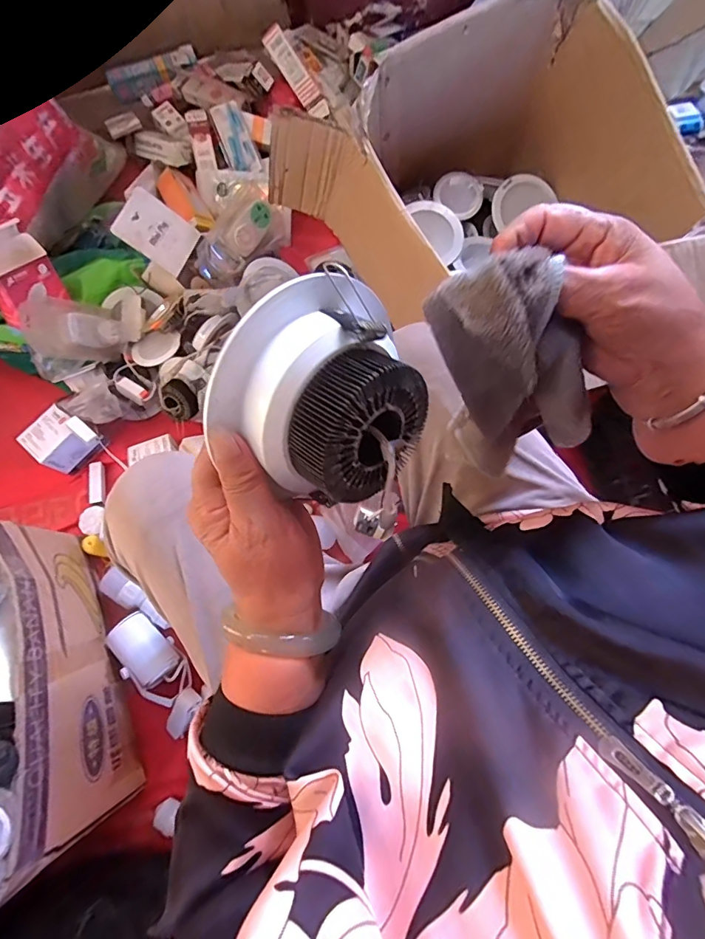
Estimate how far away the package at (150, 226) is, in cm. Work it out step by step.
Endpoints: (122, 207), (190, 255)
Actual size: about 15.0 cm
Apparent size = sqrt((190 - 122)^2 + (255 - 207)^2) = 83 px
Focal length: about 450 px
Distance = focal length * actual size / apparent size = 450 * 15.0 / 83 = 81.3 cm
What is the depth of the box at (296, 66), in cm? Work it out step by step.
Endpoints: (268, 30), (326, 118)
Actual size: about 23.5 cm
Apparent size = sqrt((326 - 268)^2 + (118 - 30)^2) = 105 px
Distance = focal length * actual size / apparent size = 450 * 23.5 / 105 = 100.7 cm
